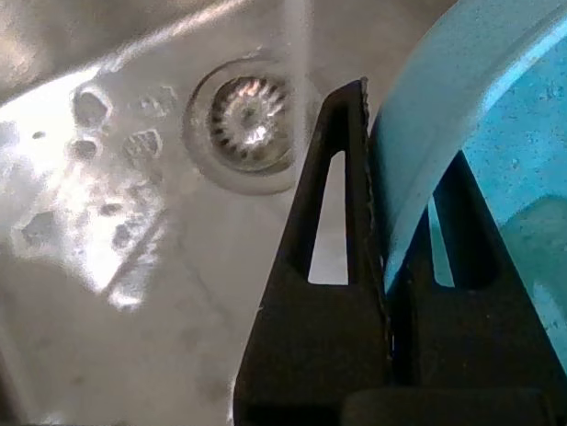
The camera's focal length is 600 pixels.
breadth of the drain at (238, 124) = 8 cm
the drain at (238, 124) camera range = 46 cm
